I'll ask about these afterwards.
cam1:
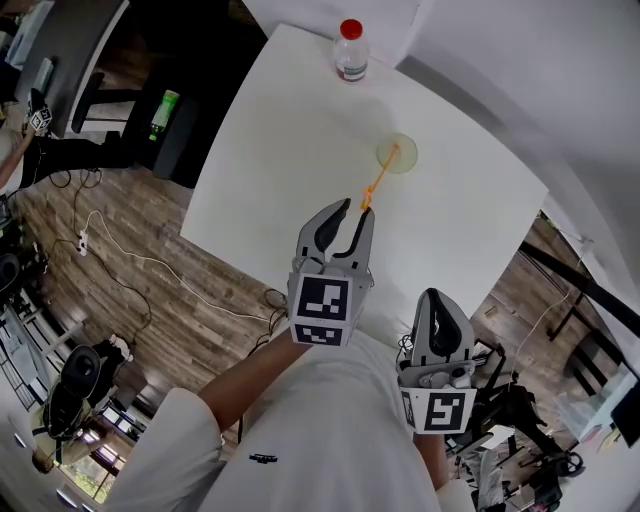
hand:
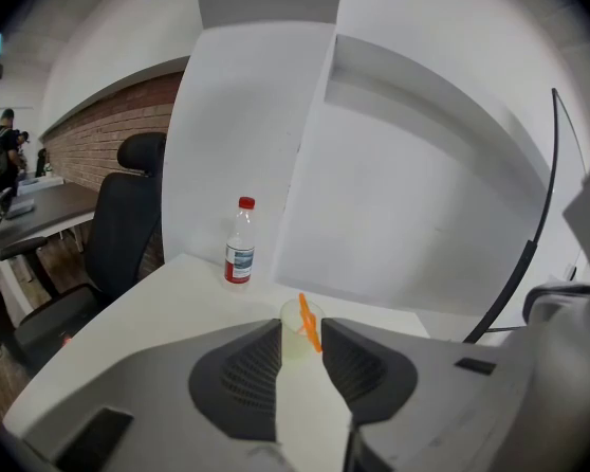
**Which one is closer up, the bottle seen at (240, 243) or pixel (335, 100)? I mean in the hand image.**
bottle seen at (240, 243)

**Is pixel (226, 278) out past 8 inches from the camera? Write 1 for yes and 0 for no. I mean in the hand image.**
1

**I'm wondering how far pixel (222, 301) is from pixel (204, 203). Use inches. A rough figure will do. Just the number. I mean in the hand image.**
10

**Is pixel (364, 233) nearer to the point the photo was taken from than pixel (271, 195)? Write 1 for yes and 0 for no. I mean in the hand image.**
0

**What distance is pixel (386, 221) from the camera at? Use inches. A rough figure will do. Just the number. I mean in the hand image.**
20

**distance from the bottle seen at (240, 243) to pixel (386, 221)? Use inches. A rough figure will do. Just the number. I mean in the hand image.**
19

